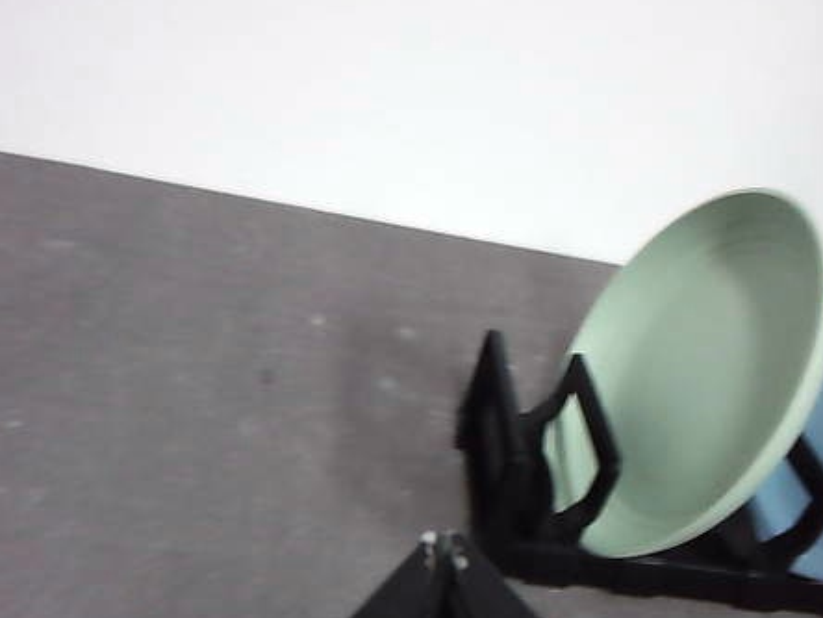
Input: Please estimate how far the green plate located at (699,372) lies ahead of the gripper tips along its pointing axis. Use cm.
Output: 31.0 cm
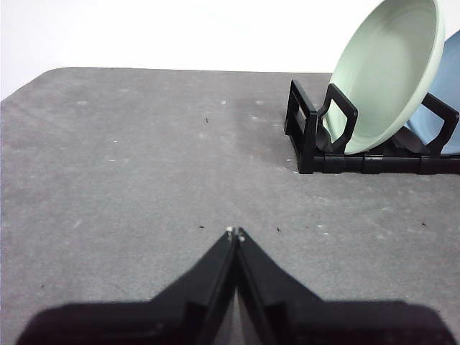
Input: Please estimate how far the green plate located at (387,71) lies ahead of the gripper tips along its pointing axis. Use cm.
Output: 30.9 cm
